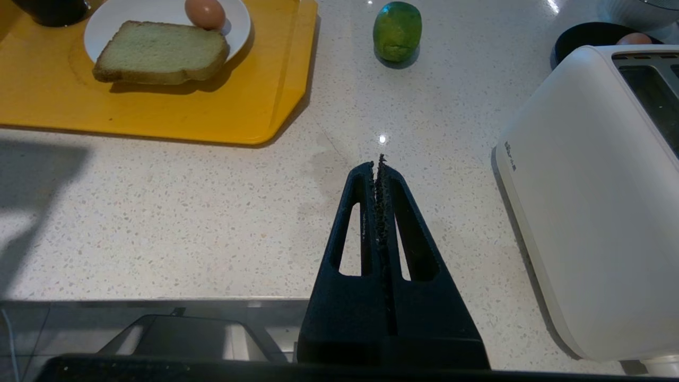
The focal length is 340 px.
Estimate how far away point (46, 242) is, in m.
0.32
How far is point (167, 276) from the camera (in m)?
0.31
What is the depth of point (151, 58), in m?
0.39
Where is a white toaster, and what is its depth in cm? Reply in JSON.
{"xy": [594, 185], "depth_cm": 24.8}
